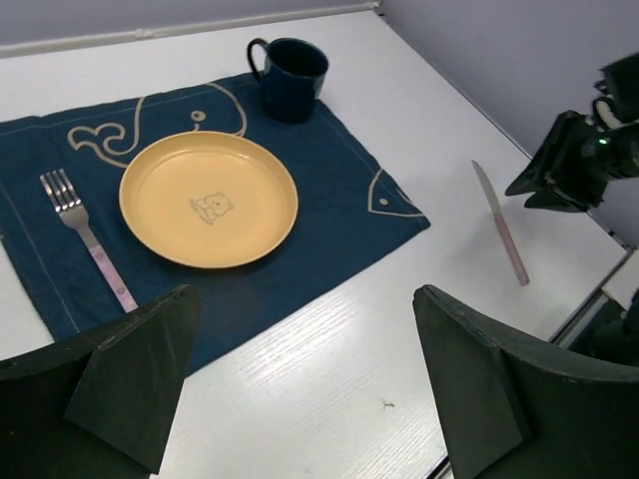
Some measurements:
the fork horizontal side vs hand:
left
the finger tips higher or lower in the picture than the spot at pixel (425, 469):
higher
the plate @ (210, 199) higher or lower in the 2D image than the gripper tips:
higher
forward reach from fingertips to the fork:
23.2 cm
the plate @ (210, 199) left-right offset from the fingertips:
left by 12.8 cm
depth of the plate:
46.9 cm
